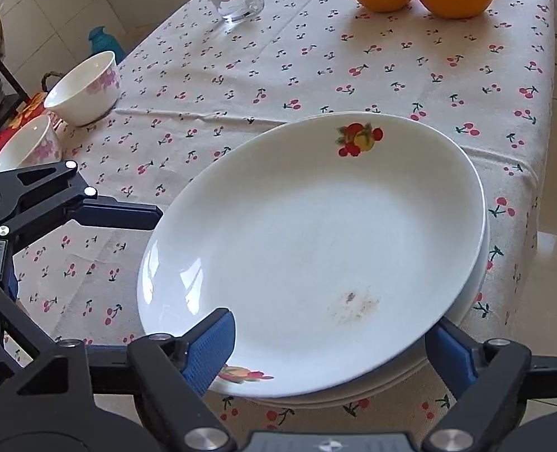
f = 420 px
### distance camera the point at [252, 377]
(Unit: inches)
6.1

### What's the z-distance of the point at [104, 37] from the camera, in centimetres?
158.1

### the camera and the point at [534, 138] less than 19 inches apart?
Yes.

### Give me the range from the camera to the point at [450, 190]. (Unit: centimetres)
17.6

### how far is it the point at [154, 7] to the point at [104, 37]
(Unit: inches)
10.4

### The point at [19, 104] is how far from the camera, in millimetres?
1288

